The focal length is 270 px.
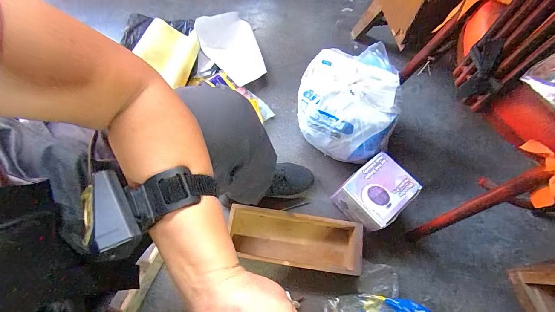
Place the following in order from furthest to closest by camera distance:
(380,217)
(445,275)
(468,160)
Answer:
(468,160) > (445,275) > (380,217)

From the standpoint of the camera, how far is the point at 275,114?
0.820m

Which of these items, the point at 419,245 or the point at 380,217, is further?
the point at 419,245

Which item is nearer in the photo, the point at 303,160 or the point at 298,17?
the point at 303,160

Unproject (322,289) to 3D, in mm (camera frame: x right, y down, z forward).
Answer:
(105, 311, 633)

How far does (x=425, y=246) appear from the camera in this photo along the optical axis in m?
0.684

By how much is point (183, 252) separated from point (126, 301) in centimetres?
51.6

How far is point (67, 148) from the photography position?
12.10 inches

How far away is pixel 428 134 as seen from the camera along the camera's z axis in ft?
2.670

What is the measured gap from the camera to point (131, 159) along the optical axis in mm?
239

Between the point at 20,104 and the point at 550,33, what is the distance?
494 mm

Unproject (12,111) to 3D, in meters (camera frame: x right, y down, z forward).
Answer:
(-0.185, -0.031, 0.189)

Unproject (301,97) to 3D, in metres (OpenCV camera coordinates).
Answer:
(0.058, -0.140, 0.652)

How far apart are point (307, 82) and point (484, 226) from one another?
1.915 ft

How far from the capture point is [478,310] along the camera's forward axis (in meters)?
0.632

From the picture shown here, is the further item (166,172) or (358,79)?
(358,79)

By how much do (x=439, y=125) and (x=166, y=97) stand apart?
0.822m

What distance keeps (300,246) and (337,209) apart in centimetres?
13.6

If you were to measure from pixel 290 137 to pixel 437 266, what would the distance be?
0.497m

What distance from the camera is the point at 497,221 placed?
70.5 centimetres

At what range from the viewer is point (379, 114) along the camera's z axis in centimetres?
60.3

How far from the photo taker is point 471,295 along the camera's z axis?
639 mm

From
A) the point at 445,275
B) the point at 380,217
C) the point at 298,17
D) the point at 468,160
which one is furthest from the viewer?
the point at 298,17
